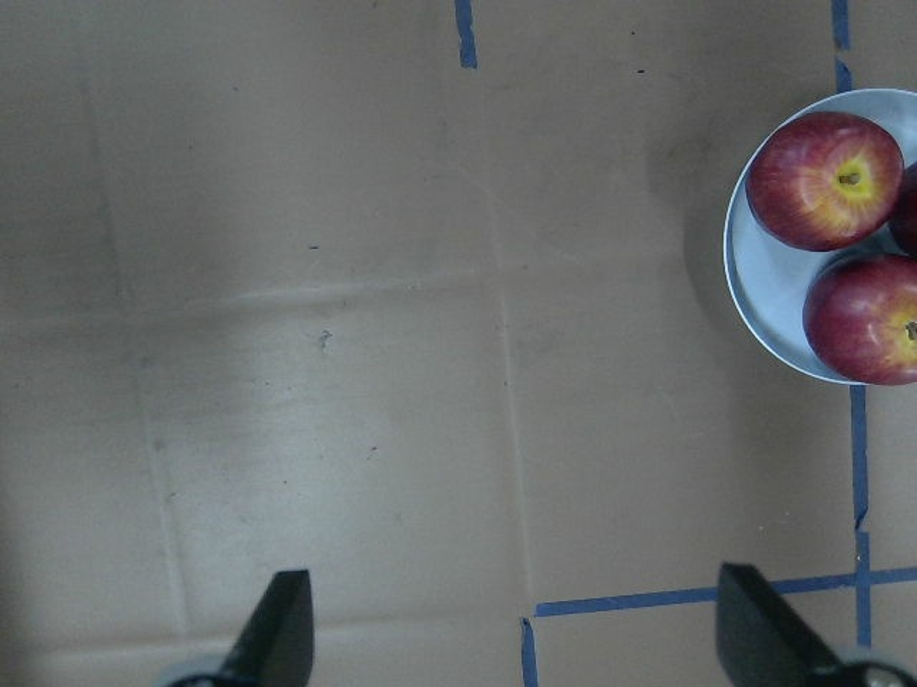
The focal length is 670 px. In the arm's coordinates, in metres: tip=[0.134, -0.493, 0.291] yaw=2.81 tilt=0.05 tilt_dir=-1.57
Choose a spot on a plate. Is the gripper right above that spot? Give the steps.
Plate: at (768, 272)
Spot straight below the gripper: (490, 405)
Offset right in the image: about 0.183 m
Offset up in the image: about 0.086 m
Image right, in the arm's axes = (cos(yaw), sin(yaw)) = (cos(2.81), sin(2.81)) = (-0.946, 0.326)
Image up, in the arm's axes = (-sin(yaw), cos(yaw)) = (-0.326, -0.946)
Move = offset right * image right + offset up * image up = 0.183 * (-0.946, 0.326) + 0.086 * (-0.326, -0.946) = (-0.201, -0.022) m
Goal = tip + move = (0.134, -0.493) + (-0.201, -0.022) = (-0.067, -0.515) m
Length of the move = sqrt((-0.201)^2 + (-0.022)^2) = 0.202 m
Lined up (within 0.02 m)? 0.202 >= 0.02, so no
